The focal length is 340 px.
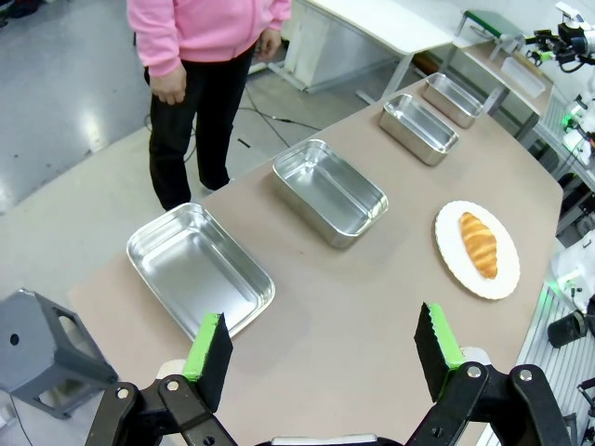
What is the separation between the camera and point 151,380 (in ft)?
1.20

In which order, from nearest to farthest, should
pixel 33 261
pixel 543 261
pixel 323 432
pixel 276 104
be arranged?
pixel 323 432 < pixel 543 261 < pixel 33 261 < pixel 276 104

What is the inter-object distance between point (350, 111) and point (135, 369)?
2.24 meters

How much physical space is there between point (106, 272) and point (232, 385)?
0.762 ft

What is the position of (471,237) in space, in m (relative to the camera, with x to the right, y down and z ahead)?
(0.342, 0.019, 0.603)

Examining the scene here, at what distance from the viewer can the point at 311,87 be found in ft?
7.48

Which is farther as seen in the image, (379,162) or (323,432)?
(379,162)

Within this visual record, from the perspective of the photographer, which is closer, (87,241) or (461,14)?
(87,241)

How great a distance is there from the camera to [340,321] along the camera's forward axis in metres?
0.48

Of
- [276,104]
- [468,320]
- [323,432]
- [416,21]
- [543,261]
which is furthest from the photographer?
[276,104]

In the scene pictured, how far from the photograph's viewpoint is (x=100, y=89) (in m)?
1.86

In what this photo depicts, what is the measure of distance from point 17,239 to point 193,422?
1777 millimetres

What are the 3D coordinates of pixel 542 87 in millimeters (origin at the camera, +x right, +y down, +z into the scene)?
(1283, -735, 1323)

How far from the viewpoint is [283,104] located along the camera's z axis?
214.2 cm

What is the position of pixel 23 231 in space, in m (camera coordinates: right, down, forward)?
(-1.346, 0.019, 1.269)

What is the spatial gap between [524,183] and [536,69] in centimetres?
156.0

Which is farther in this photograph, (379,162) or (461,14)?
(461,14)

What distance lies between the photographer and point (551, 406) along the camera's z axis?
0.07 meters

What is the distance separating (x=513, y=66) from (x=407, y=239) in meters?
1.48

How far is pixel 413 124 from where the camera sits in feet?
2.60

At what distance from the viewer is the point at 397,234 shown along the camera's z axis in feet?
1.94

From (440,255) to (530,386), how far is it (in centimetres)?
54.8

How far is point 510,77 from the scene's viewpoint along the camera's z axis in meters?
1.36
